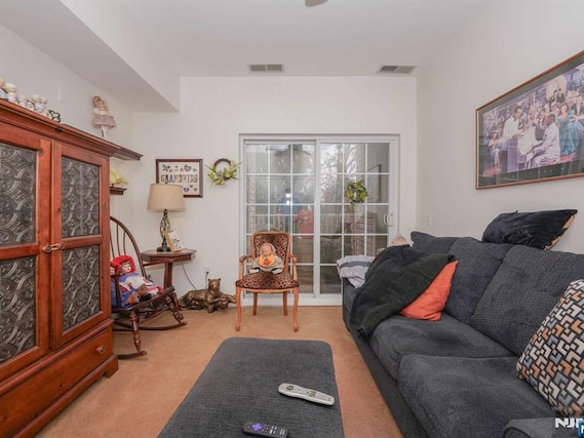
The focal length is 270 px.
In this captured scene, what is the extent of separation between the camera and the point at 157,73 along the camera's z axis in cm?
275

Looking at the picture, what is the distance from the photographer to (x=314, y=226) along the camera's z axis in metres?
3.47

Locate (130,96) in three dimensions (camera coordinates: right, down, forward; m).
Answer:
(-1.71, -1.29, 2.88)

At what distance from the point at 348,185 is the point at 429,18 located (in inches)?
68.4

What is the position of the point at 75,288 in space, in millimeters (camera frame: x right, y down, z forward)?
(-1285, 414, 1612)

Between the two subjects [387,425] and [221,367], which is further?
[387,425]

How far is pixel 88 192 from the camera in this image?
68.4 inches

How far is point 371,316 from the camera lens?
174cm

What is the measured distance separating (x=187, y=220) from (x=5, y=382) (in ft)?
7.44

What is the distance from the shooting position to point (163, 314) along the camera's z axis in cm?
305

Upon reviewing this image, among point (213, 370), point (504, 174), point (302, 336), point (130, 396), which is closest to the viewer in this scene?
point (213, 370)

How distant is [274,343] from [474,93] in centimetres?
249

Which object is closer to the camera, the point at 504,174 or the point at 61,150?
the point at 61,150

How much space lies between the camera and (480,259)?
169 cm

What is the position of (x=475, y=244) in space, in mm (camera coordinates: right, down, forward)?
(1208, 169, 1828)

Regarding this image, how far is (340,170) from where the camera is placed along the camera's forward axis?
3456 mm

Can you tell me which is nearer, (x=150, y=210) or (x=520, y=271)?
(x=520, y=271)

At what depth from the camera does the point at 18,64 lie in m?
1.92

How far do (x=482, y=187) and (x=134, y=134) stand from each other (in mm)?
3667

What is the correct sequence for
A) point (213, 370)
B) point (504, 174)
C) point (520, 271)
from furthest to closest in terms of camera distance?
point (504, 174), point (520, 271), point (213, 370)

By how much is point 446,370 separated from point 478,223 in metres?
1.57

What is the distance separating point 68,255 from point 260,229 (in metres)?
2.15

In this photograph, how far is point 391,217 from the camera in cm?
344
